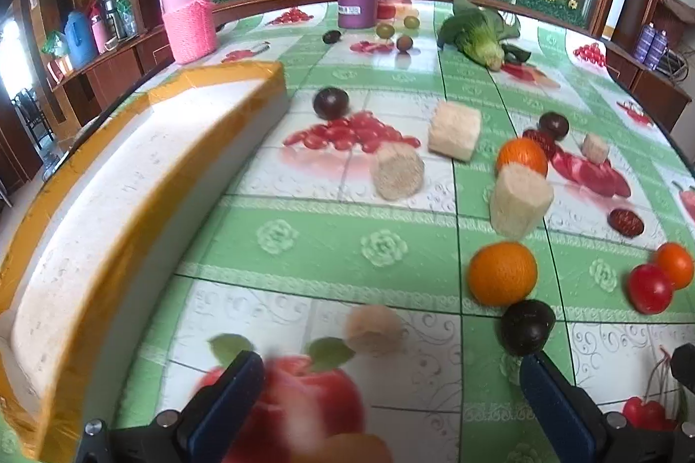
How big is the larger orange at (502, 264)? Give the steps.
Actual span ≈ 2.7 cm
Opposite edges: (502, 241), (502, 305)
Span in the image = 305 - 241 = 64 px
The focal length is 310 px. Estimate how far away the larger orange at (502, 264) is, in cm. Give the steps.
Depth = focal length · actual span / span in the image = 310 · 2.7 / 64 = 13.1 cm
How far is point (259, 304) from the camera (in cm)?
13.4
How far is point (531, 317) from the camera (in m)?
0.118
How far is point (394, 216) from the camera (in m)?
0.167
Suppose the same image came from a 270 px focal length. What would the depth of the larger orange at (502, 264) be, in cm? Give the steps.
Depth = focal length · actual span / span in the image = 270 · 2.7 / 64 = 11.4 cm
